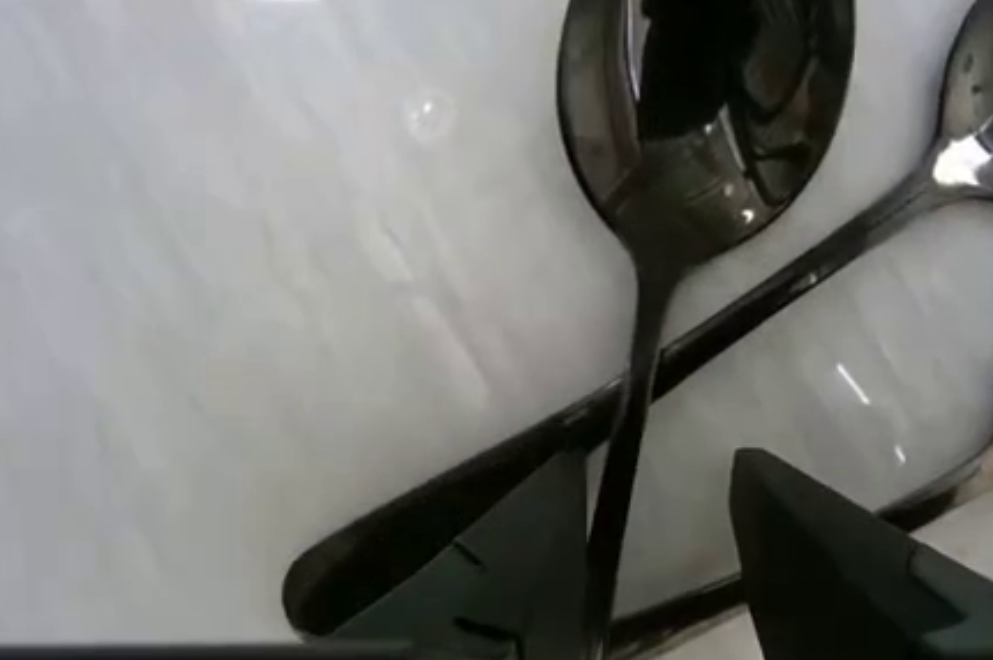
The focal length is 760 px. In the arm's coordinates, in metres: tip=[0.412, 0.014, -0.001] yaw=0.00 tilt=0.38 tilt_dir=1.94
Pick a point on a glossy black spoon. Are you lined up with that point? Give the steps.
Glossy black spoon: at (710, 68)
Where the gripper would land: (681, 493)
Error right in the image ≈ 0.004 m
Error up in the image ≈ 0.056 m
Image right, in the arm's axes = (cos(yaw), sin(yaw)) = (cos(0.00), sin(0.00)) = (1.000, 0.000)
Image up, in the arm's axes = (-sin(yaw), cos(yaw)) = (0.000, 1.000)
Move = error right × image right + error up × image up = 0.004 × (1.000, 0.000) + 0.056 × (0.000, 1.000) = (0.004, 0.056) m
Goal = tip + move = (0.412, 0.014) + (0.004, 0.056) = (0.416, 0.070) m
Length of the move = √(0.004² + 0.056²) = 0.056 m
Lined up (within 0.02 m)? 0.056 ≥ 0.02, so no
